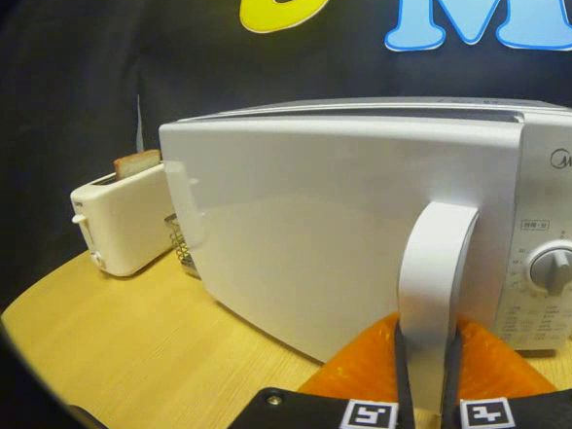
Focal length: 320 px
> Locate the round dial with one point.
(556, 268)
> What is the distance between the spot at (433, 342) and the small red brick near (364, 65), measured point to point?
I can't tell, because I don't see any small red brick.
